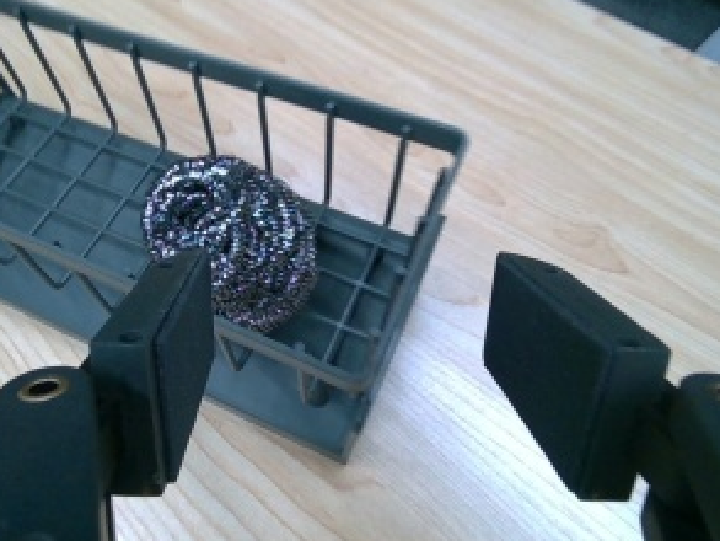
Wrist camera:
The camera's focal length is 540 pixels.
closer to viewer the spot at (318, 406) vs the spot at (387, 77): the spot at (318, 406)
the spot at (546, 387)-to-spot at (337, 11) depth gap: 27.6 centimetres
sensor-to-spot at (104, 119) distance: 30.3 centimetres
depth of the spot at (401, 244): 22.5 centimetres
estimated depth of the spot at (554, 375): 8.4 centimetres
